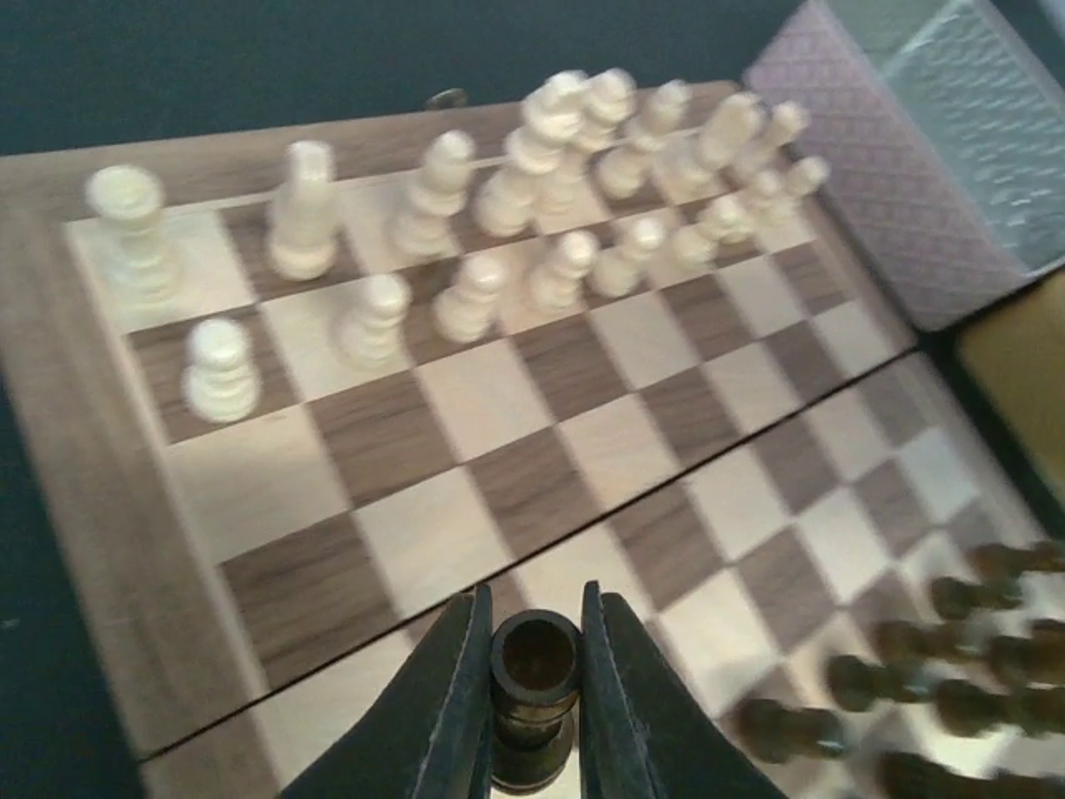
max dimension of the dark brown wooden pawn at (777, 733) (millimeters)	28
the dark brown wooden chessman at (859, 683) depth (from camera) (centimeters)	18
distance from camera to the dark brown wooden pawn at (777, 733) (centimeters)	16
